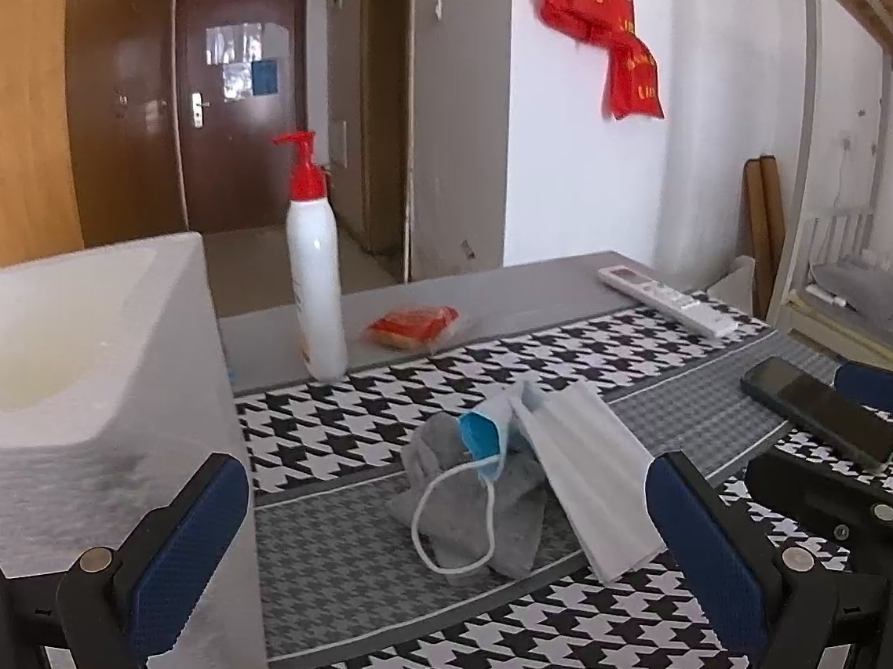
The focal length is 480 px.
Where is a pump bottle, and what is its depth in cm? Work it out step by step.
Position in the image: (317, 288)
Opposite edges: (289, 259), (339, 253)
Size in the image = sqrt((339 - 289)^2 + (259 - 253)^2) = 50 px
Physical size: about 3.8 cm
Depth = focal length * physical size / size in the image = 480 * 3.8 / 50 = 36.5 cm
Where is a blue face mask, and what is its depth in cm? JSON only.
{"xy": [486, 437], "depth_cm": 23.5}
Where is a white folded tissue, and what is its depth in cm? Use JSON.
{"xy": [592, 476], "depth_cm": 26.0}
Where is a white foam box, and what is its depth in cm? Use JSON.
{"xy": [34, 413], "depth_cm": 8.5}
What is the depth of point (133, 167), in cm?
173.2
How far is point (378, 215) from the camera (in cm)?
287.6
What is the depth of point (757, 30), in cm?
162.5
